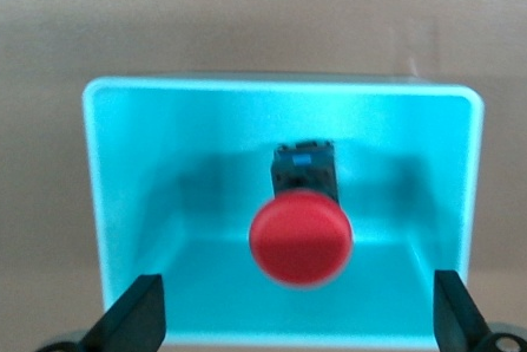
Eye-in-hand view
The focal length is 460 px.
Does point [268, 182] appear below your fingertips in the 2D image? No.
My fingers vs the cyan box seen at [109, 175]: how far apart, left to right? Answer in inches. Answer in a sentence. The off-center distance of the cyan box seen at [109, 175] from the gripper centerline is 2.9 in to the left.
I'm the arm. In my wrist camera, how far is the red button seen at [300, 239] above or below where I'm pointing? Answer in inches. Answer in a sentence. To bring the jaws onto the red button seen at [300, 239] vertically in the wrist view, the gripper should travel 0.5 in up.
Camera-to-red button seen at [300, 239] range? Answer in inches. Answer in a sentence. The depth at the red button seen at [300, 239] is 6.8 in.
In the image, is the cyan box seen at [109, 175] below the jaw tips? No.
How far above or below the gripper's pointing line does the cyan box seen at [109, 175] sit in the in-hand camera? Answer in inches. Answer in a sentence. Aligning the fingers with the cyan box seen at [109, 175], as seen in the wrist camera, takes a vertical move of 1.4 in up.
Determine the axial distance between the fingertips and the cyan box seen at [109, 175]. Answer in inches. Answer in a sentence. Looking down the gripper's axis, the fingertips are behind the cyan box seen at [109, 175] by 0.5 in.
